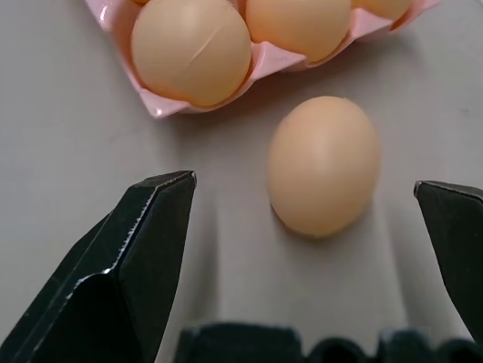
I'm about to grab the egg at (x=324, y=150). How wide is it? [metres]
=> About 0.035 m.
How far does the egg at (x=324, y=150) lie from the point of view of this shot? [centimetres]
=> 10.6 cm or so.
